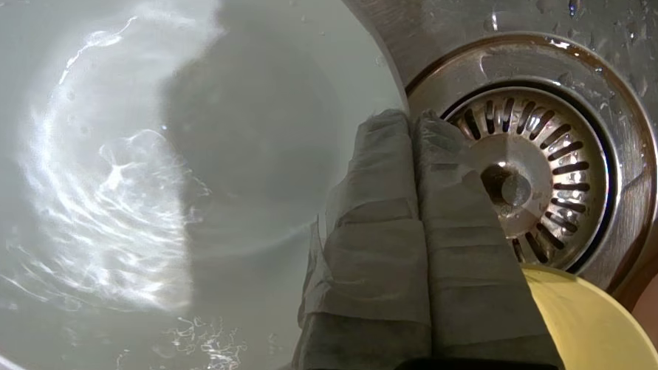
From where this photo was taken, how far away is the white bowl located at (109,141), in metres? 0.169
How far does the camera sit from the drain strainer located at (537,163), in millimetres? 188
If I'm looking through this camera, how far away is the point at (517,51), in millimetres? 177
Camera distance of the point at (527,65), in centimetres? 17.8
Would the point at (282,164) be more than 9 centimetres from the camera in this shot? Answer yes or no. yes
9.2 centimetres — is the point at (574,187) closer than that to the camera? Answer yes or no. no
